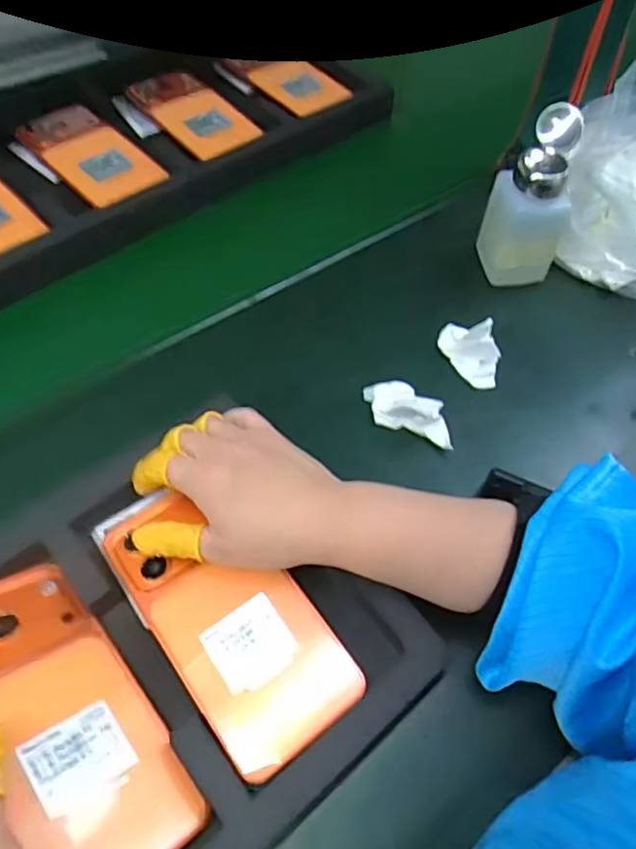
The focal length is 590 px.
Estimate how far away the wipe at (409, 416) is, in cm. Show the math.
Opposite edges: (362, 392), (447, 424)
Actual span across the line of sight ≈ 6.4 cm
Span in the image = √((447 − 362)² + (424 − 392)²) = 91 px
Depth = focal length × actual span / span in the image = 590 × 6.4 / 91 = 41.5 cm
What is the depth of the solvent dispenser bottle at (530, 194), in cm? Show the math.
Opposite edges: (561, 101), (505, 287)
Actual span across the line of sight ≈ 15.6 cm
Span in the image = √((561 − 505)² + (287 − 101)²) = 194 px
Depth = focal length × actual span / span in the image = 590 × 15.6 / 194 = 47.4 cm
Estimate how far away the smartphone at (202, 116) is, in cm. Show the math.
Opposite edges: (126, 91), (262, 135)
Actual span across the line of sight ≈ 14.2 cm
Span in the image = √((262 − 126)² + (135 − 91)²) = 143 px
Depth = focal length × actual span / span in the image = 590 × 14.2 / 143 = 58.6 cm
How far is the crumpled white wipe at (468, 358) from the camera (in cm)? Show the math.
Opposite edges: (487, 317), (487, 389)
Actual span across the line of sight ≈ 5.5 cm
Span in the image = 389 − 317 = 72 px
Depth = focal length × actual span / span in the image = 590 × 5.5 / 72 = 45.1 cm
